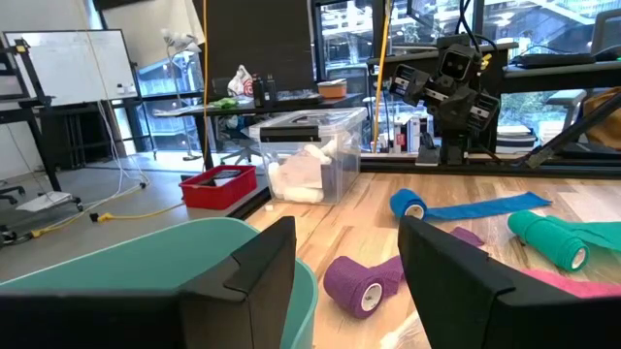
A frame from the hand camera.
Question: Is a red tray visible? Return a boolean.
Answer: True

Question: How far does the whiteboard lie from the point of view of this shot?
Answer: 424 centimeters

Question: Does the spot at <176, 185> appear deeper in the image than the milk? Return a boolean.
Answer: I can't spot any milk.

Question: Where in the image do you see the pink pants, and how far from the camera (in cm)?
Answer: I can't spot any pink pants.

